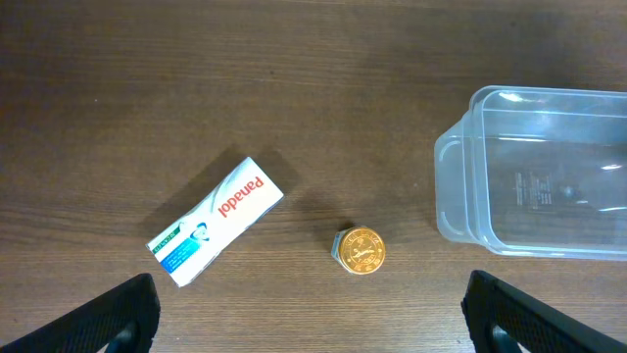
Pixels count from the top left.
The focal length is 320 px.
end effector advance needed to reach the small jar: 14 centimetres.
the container near (532, 151) lateral side vs the fingertips: Right.
the small jar left/right of gripper: Right.
the container near (532, 151) offset from the jaw tips along pointing direction: 26 centimetres.
